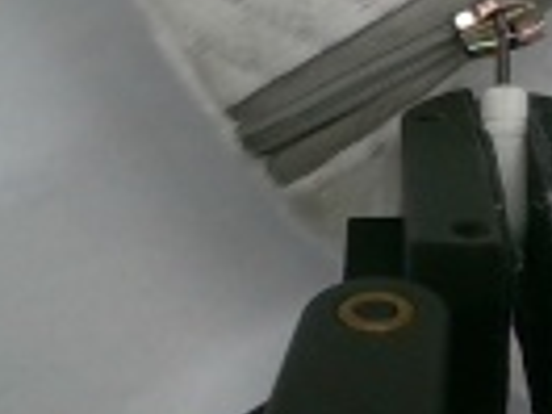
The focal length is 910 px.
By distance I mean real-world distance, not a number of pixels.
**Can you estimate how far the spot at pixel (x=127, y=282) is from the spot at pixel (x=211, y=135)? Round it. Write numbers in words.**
Two centimetres.

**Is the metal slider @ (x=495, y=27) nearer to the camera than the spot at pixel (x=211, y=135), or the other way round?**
The metal slider @ (x=495, y=27).

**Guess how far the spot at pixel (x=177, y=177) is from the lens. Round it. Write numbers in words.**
Thirteen centimetres.

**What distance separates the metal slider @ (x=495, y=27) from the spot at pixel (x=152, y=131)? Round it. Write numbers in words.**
Five centimetres.

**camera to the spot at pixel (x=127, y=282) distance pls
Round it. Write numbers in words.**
Thirteen centimetres.

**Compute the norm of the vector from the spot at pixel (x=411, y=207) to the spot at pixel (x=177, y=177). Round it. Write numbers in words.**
Five centimetres.

